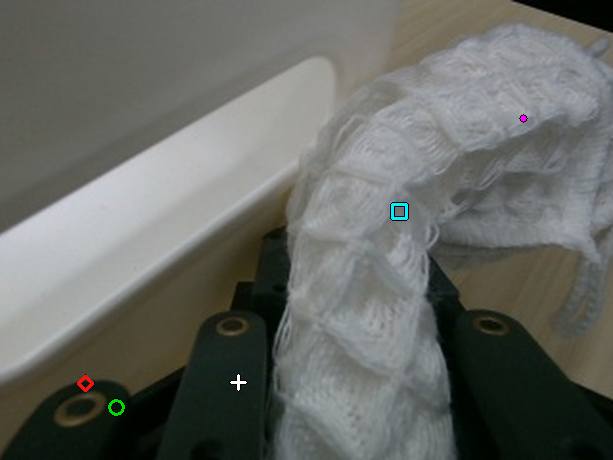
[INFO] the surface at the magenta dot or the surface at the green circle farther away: surface at the magenta dot
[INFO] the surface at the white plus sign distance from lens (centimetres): 6
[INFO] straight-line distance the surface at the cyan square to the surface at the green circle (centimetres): 6
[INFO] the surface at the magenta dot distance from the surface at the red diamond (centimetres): 9
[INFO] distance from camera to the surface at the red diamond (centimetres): 6
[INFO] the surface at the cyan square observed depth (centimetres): 8
